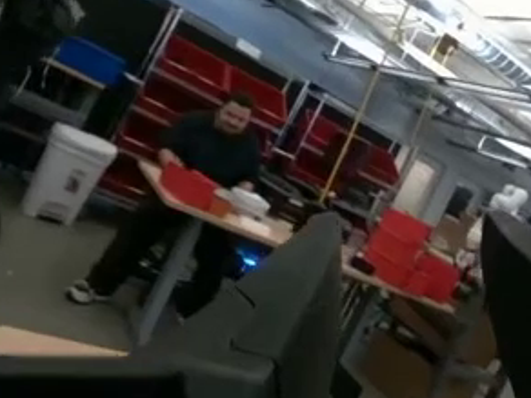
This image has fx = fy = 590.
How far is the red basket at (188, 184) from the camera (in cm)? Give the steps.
Real size ≈ 23.0 cm
Opposite edges: (160, 176), (213, 196)
Apparent size = √((213 − 160)² + (196 − 176)²) = 57 px
Depth = focal length × real size ÷ apparent size = 590 × 23.0 ÷ 57 = 238.1 cm
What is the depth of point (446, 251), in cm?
354.4
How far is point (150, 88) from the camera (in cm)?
401.4
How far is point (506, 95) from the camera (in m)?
5.015
